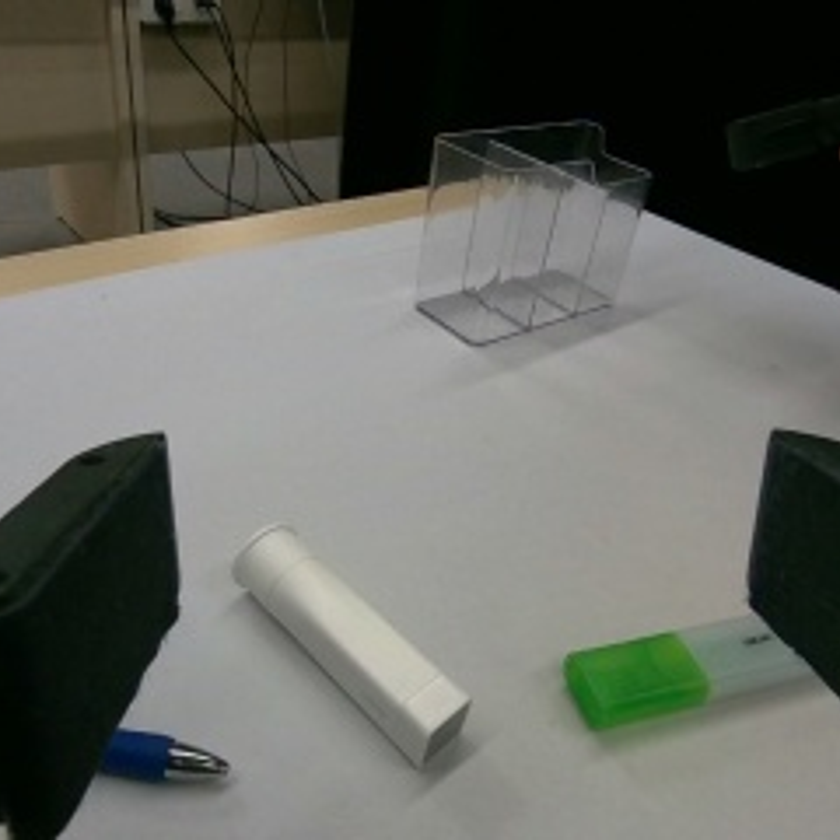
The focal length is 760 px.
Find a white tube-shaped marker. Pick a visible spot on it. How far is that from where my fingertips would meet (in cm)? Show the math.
Where the fingertips would meet: at (470, 471), depth ≈ 11.4 cm
White tube-shaped marker: at (376, 666), depth ≈ 22.3 cm
Ahead = object depth - fingertip depth = 22.3 - 11.4 = 10.9 cm
Right of the fingertips ≈ -1.8 cm
Down from the fingertips ≈ 6.5 cm
Total distance = √(ahead² + right² + down²) = √(10.9² + (-1.8)² + 6.5²) = 12.8 cm
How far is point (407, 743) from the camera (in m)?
0.22
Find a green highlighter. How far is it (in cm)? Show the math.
Pixel: (645, 677)
Edges: (678, 631), (695, 706)
Size in the image = √((695 - 678)² + (706 - 631)²) = 77 px
Real size ≈ 2.4 cm
Distance = focal length × real size / size in the image = 760 × 2.4 / 77 = 23.7 cm
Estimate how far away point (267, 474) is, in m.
0.32
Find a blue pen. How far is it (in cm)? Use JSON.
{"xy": [145, 757], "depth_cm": 20.4}
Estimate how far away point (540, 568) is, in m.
0.29
